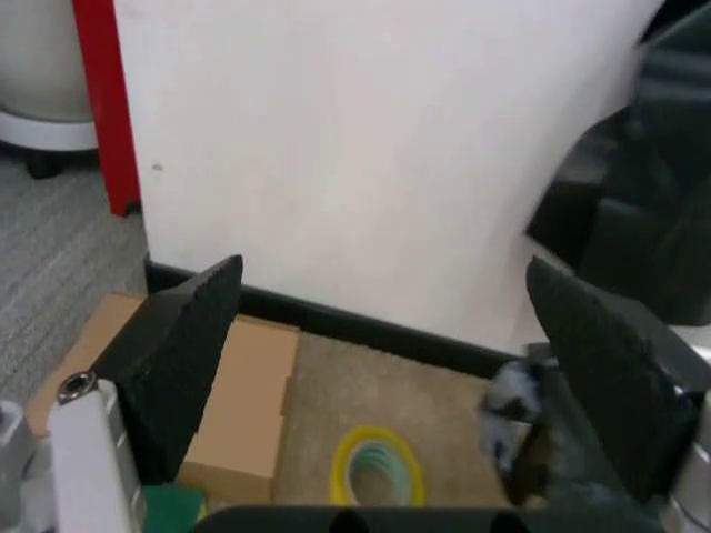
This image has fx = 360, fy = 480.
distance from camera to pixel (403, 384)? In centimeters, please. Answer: 63.3 cm or so.
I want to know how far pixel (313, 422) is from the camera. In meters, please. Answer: It's roughly 0.559 m from the lens.
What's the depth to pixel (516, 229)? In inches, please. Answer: About 21.7 in from the camera.
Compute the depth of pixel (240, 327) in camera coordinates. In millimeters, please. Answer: Its depth is about 563 mm.
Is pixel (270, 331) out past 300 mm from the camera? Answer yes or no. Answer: yes
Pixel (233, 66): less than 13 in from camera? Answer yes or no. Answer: no
